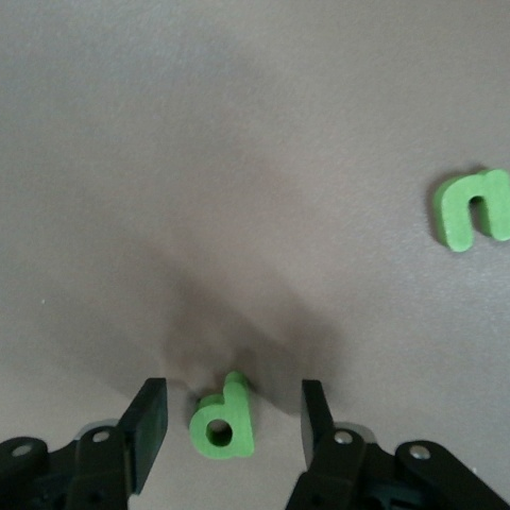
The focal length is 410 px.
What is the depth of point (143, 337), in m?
0.16
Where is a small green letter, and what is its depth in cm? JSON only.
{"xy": [225, 441], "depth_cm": 15.9}
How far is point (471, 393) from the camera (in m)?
0.15
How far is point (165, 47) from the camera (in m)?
0.14
